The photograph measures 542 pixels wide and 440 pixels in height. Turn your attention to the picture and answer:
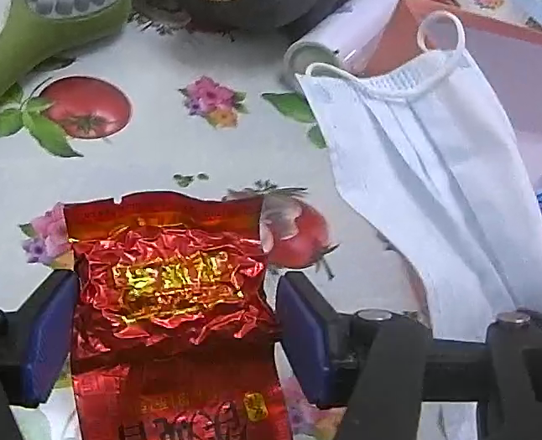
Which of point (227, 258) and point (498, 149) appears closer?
point (227, 258)

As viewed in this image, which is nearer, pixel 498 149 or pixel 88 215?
pixel 88 215

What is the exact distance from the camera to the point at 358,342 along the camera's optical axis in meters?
0.11

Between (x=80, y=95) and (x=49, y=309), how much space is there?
367 mm

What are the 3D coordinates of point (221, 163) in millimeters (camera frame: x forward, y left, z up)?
(461, 37, 42)

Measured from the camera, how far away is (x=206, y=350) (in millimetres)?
147

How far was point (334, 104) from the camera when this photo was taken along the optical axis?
0.24 metres

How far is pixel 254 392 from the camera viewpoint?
0.15 metres

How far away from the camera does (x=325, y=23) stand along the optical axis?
21.76 inches

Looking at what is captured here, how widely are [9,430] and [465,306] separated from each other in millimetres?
173

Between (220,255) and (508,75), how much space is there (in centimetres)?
50.7

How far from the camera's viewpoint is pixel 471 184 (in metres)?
0.23

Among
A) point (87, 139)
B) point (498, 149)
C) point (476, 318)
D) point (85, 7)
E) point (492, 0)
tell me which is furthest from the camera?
point (492, 0)

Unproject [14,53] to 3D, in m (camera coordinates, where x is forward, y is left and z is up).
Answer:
(0.418, 0.185, 0.120)

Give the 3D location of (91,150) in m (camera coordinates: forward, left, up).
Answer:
(0.423, 0.124, 0.048)

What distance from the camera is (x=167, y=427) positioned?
143 mm

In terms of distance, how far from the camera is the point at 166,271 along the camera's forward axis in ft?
0.49

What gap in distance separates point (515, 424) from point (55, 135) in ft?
1.31

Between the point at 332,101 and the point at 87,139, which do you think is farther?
the point at 87,139

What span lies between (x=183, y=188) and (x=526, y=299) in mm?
273

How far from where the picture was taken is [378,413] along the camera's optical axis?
77mm

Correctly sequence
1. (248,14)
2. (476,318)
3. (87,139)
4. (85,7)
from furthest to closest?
(248,14) → (85,7) → (87,139) → (476,318)

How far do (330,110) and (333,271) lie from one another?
8.26 inches
